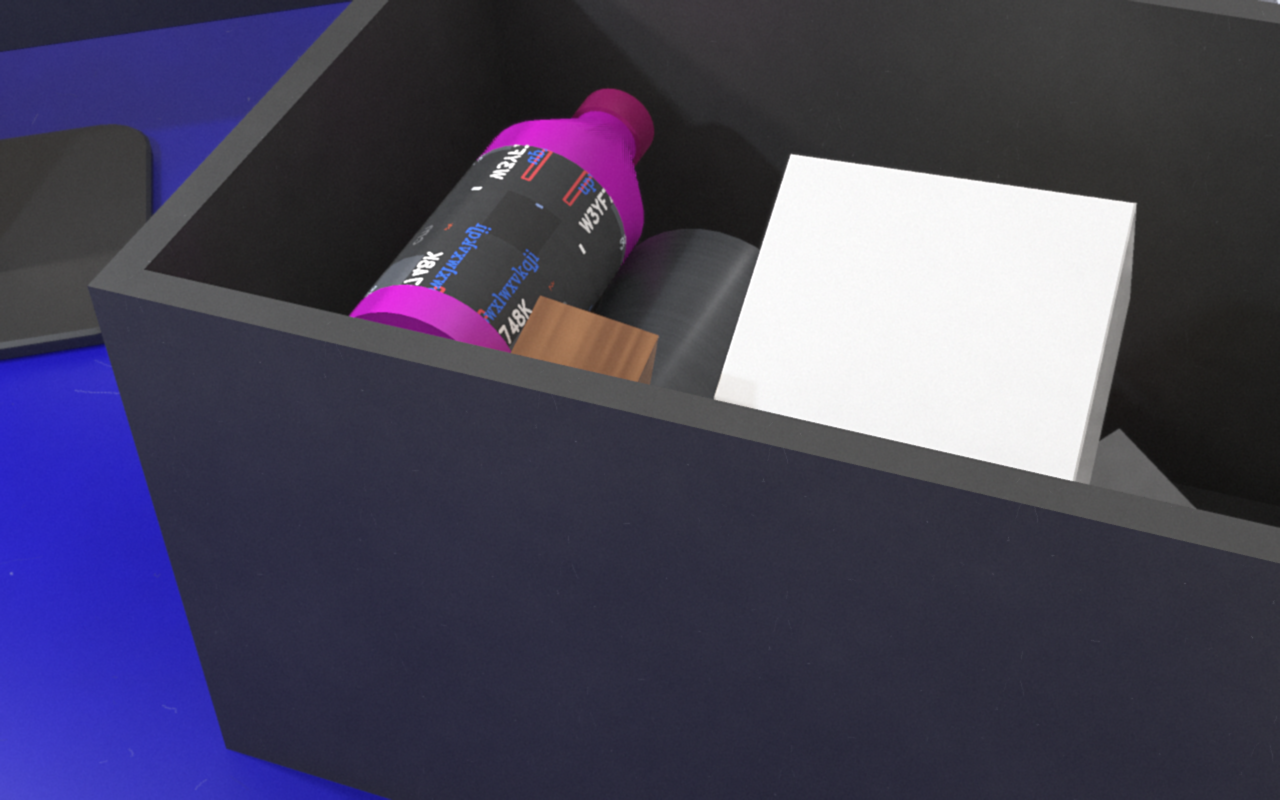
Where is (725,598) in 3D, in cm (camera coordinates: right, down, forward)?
(2.5, 5.8, 63.4)

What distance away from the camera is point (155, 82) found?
114.7cm

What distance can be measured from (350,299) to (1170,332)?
0.309 m

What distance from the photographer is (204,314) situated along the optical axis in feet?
2.113

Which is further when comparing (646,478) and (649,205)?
(649,205)

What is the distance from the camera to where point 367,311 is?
2.282 ft

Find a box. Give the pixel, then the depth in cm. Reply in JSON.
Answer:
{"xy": [937, 313], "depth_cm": 68.9}

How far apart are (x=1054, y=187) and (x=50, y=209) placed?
505 mm

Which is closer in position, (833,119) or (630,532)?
(630,532)

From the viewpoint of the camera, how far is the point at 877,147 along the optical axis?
82.1 centimetres

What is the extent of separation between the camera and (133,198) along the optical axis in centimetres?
105.2

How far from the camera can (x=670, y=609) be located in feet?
2.124

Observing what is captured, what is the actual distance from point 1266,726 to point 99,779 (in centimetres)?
42.9

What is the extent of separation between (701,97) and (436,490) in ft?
0.816

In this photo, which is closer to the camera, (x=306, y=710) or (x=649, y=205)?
(x=306, y=710)

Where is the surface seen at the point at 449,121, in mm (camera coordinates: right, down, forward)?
(-74, -108, 837)

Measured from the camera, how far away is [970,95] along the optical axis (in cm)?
78.9

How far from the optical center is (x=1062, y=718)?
24.02 inches
